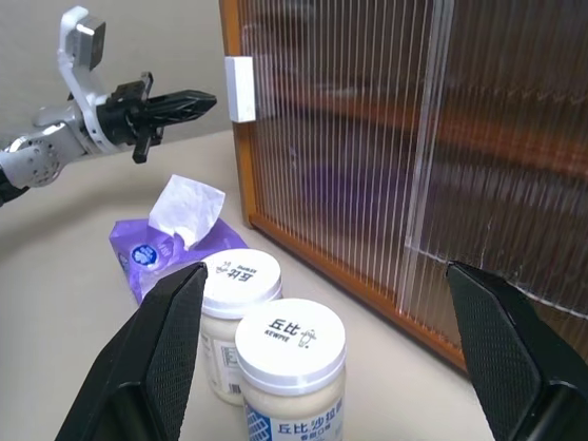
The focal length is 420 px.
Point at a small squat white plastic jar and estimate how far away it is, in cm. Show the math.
Position in the image: (290, 342)
Edge pixels: (242, 378), (345, 378)
Size in the image = 345 - 242 = 103 px
Actual size ≈ 5.0 cm
Depth = focal length · actual size / size in the image = 420 · 5.0 / 103 = 20.4 cm
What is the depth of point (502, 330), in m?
0.079
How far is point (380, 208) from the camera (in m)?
0.298
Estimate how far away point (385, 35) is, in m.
0.246
